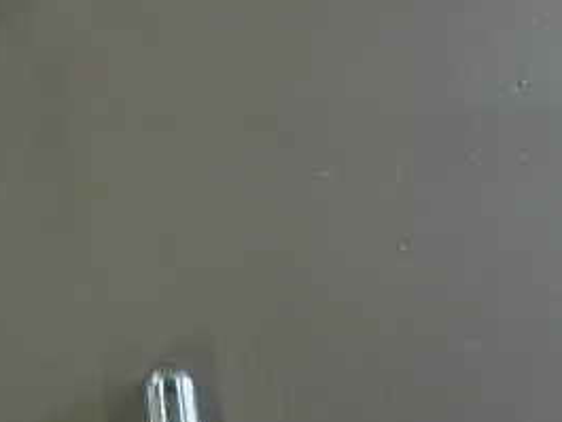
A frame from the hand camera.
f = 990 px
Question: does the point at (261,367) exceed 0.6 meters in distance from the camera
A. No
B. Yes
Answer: A

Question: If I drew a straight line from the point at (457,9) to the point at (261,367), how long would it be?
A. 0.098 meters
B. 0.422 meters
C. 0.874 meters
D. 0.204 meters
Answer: D

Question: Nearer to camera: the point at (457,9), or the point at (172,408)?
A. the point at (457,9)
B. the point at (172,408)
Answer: B

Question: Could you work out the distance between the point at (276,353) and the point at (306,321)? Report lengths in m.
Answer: 0.020 meters

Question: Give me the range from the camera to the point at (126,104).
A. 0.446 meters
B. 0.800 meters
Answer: A

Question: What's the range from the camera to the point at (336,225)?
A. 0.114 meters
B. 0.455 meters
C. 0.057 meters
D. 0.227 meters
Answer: B

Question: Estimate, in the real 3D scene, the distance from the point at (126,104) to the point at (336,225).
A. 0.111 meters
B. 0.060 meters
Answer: A

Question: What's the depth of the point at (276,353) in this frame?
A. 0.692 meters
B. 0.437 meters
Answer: B

